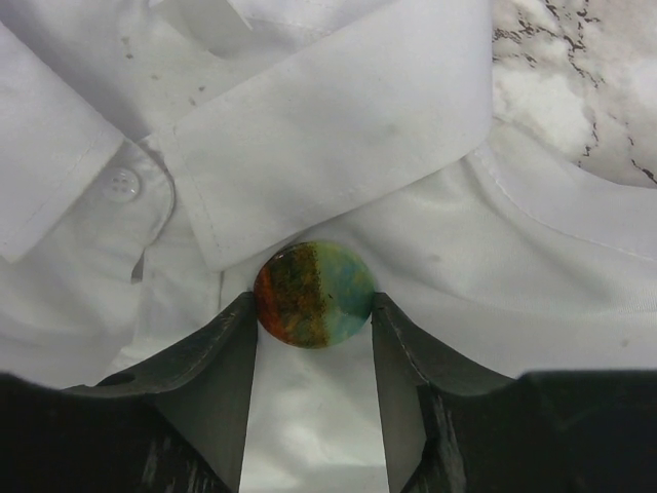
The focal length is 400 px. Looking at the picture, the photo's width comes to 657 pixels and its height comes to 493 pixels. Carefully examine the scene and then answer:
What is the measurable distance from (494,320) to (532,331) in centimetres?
1.6

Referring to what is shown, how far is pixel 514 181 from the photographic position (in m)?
0.135

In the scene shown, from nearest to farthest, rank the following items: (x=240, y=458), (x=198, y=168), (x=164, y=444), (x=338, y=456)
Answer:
(x=164, y=444) < (x=240, y=458) < (x=198, y=168) < (x=338, y=456)

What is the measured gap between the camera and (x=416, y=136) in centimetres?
13.1

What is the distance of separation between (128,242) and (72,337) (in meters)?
0.053

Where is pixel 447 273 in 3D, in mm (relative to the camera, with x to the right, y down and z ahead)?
(43, 9, 149)

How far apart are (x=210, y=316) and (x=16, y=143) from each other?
8.4cm

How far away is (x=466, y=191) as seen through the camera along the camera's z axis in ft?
0.451

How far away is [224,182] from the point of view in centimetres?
13.9

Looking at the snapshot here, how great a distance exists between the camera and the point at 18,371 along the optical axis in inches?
6.76

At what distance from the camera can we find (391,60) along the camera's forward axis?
0.403 feet

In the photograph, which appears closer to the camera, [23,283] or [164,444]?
[164,444]

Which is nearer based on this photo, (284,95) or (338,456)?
(284,95)

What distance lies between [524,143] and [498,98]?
17 mm

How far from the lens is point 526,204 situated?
0.454ft

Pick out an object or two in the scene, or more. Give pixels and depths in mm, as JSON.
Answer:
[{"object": "brooch", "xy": [313, 291], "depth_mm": 141}, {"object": "garment", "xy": [534, 298], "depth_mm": 152}, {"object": "bench", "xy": [575, 62], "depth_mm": 121}]

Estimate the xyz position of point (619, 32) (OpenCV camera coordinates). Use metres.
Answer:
(0.085, -0.064, 0.118)

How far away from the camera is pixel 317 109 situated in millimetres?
129
